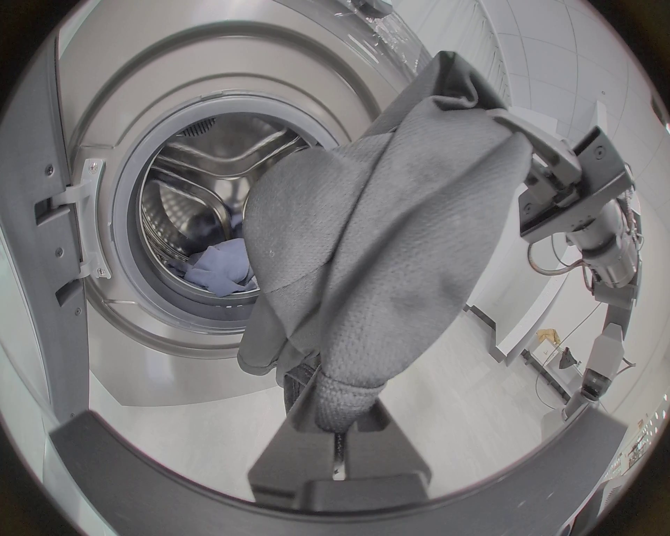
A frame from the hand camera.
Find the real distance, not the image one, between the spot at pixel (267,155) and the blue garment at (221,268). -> 11.6 in
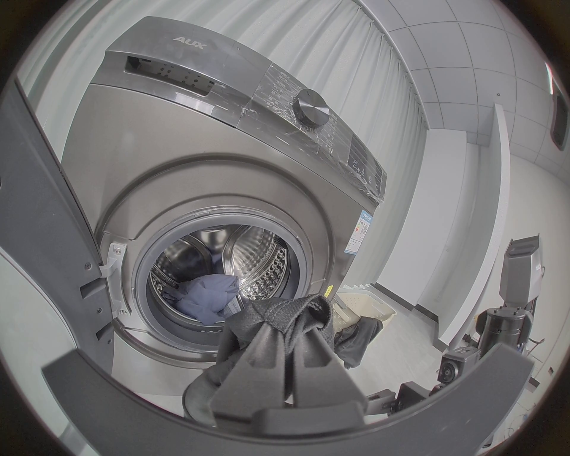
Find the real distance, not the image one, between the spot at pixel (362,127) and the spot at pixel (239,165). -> 48.2 in
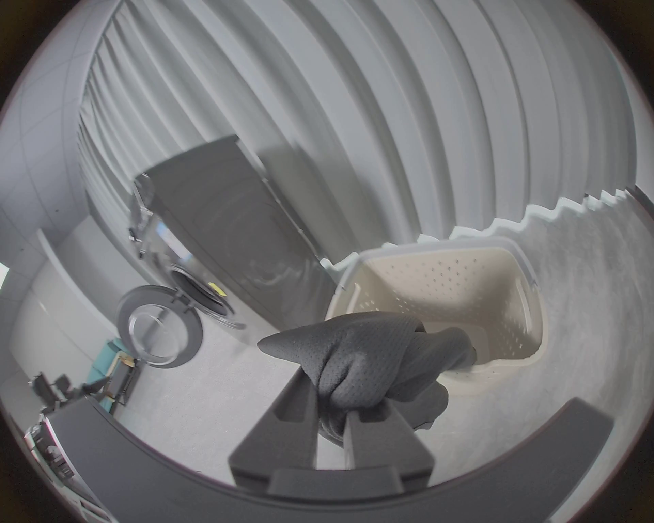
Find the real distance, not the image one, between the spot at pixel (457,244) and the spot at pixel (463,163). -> 19.1 in
